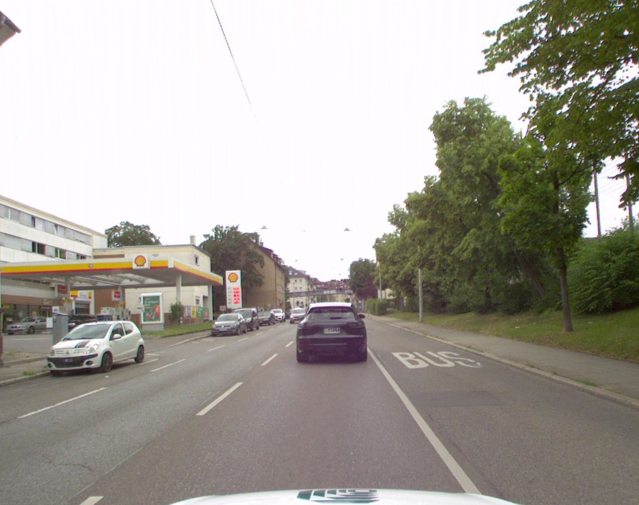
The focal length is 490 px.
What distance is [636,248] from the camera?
57.5 feet

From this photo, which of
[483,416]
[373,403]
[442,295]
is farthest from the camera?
[442,295]

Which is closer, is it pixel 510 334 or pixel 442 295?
pixel 510 334

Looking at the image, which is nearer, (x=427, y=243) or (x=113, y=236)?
(x=427, y=243)

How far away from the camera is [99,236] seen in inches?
2606

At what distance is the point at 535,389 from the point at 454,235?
19.7 meters

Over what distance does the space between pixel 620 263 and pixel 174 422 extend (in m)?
16.7

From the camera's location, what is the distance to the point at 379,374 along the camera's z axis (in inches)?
418

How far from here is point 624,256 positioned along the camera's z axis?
55.8ft

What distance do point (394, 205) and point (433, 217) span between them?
16.5m

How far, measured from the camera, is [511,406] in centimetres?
691

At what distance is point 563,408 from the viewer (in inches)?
265

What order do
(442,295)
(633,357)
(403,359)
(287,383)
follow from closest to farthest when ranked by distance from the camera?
(287,383) < (633,357) < (403,359) < (442,295)

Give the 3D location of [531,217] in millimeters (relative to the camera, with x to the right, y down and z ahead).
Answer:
(6328, -996, 14539)

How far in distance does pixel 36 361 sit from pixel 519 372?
1567 cm

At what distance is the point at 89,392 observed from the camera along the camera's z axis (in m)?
10.0

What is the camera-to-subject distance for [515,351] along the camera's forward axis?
13.4 m

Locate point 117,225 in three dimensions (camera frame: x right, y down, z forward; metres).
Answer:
(-31.95, -3.91, 79.48)

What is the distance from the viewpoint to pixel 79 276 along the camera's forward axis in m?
41.5

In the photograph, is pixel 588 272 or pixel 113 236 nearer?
pixel 588 272

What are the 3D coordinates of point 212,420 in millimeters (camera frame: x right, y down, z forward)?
(-1467, 2288, 6549)

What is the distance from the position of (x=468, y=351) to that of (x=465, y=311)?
22.0 metres

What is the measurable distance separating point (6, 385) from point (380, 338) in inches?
600
